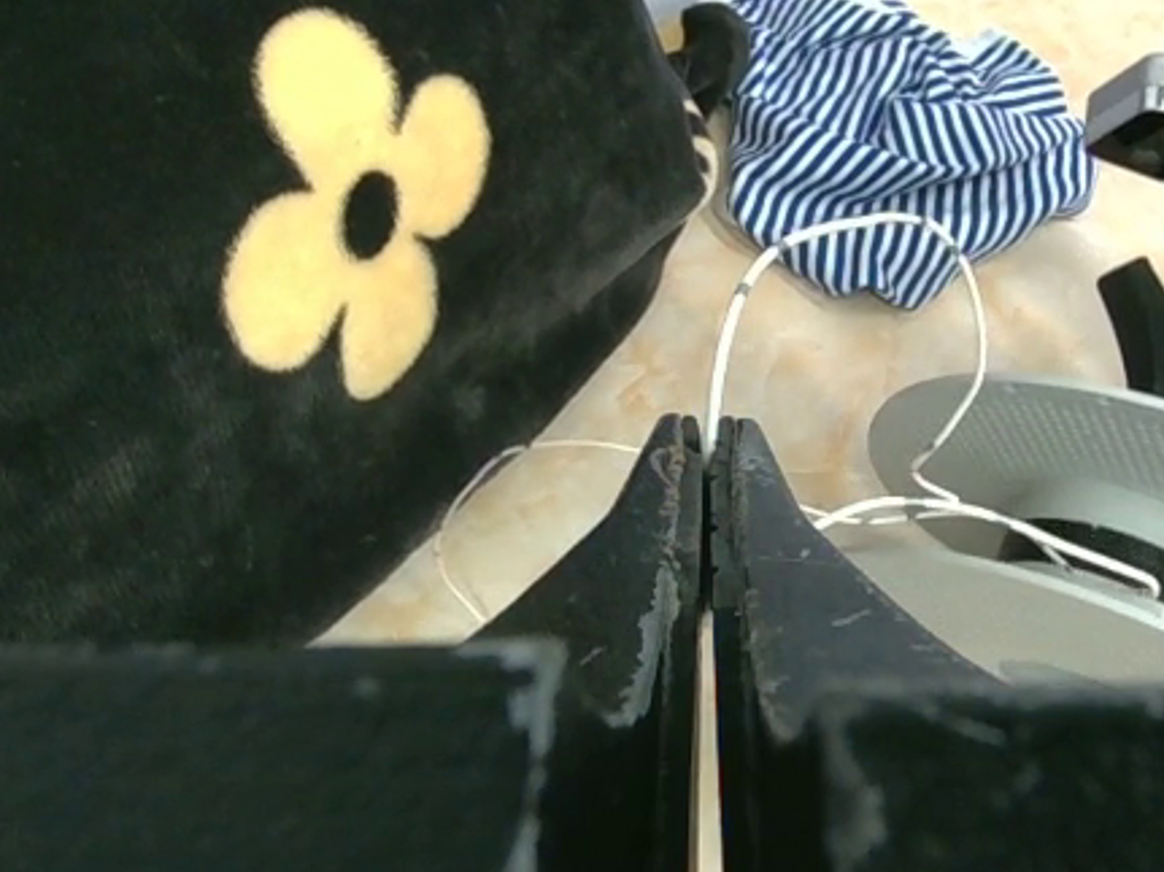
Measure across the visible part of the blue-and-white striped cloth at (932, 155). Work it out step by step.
Actual size ≈ 21.0 cm
Edges: (732, 115), (1095, 188)
Apparent size = √((1095 - 732)² + (188 - 115)²) = 370 px
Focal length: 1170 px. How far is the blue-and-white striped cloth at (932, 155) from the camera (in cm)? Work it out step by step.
Depth = focal length × actual size / apparent size = 1170 × 21.0 / 370 = 66.4 cm
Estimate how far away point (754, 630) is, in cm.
8.1
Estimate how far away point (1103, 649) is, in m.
0.307
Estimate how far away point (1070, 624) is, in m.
0.309
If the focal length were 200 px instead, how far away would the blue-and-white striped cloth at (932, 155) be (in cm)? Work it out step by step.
Depth = focal length × actual size / apparent size = 200 × 21.0 / 370 = 11.4 cm
